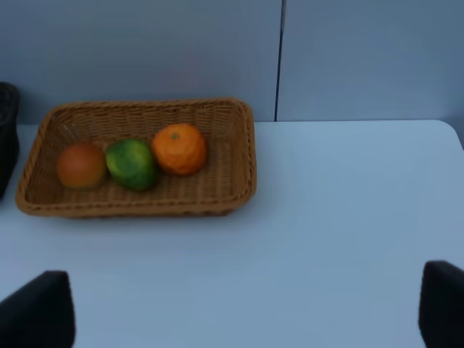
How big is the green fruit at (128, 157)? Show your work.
Real span ≈ 6.7 cm
Opposite edges: (123, 140), (139, 190)
Span in the image = sqrt((139 - 123)^2 + (190 - 140)^2) = 52 px
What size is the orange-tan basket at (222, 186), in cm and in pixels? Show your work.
Real span ≈ 28.7 cm
Opposite edges: (27, 160), (255, 156)
Span in the image = sqrt((255 - 27)^2 + (160 - 156)^2) = 228 px
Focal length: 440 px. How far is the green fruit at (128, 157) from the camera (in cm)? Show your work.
Distance from the camera = focal length * real span / span in the image = 440 * 6.7 / 52 = 56.7 cm
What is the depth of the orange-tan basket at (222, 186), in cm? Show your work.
Distance from the camera = focal length * real span / span in the image = 440 * 28.7 / 228 = 55.4 cm
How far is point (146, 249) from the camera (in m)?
0.549
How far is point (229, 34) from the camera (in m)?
0.546
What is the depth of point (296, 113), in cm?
66.1
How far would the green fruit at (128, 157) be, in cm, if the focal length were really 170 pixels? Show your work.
Distance from the camera = focal length * real span / span in the image = 170 * 6.7 / 52 = 21.9 cm
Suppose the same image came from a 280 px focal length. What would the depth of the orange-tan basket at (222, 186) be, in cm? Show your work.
Distance from the camera = focal length * real span / span in the image = 280 * 28.7 / 228 = 35.2 cm
